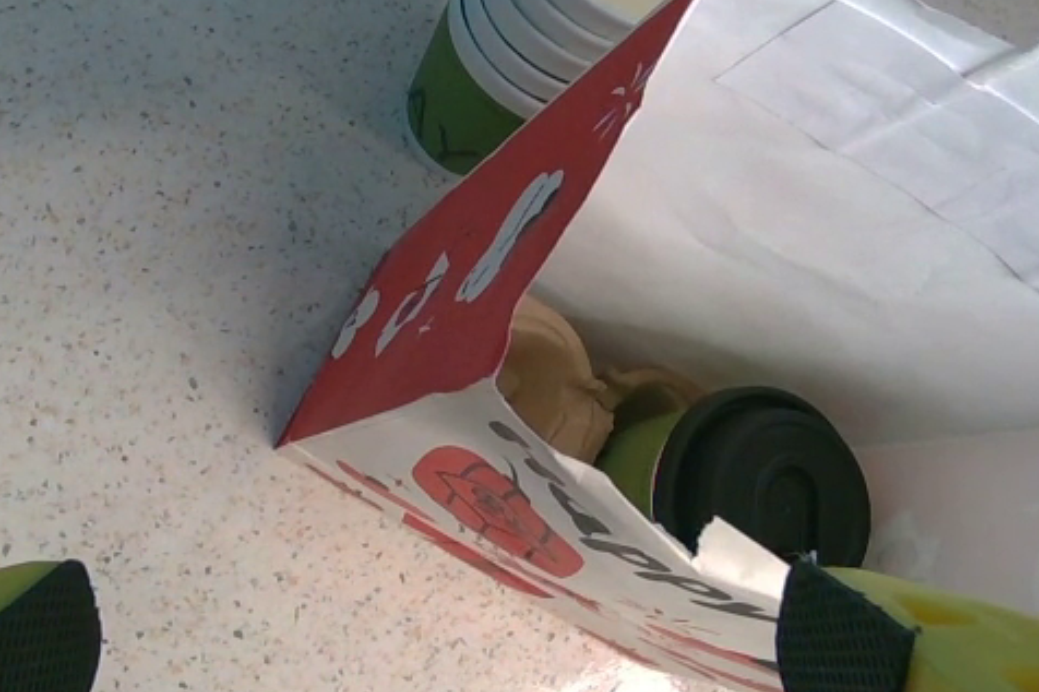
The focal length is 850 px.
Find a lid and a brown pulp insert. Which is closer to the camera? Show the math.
Lid: at (754, 472), depth ≈ 29.9 cm
Brown pulp insert: at (568, 385), depth ≈ 37.1 cm
Compare the depths: 29.9 < 37.1
Closer: lid
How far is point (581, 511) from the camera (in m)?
0.145
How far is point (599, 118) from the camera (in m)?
0.165
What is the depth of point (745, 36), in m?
0.192
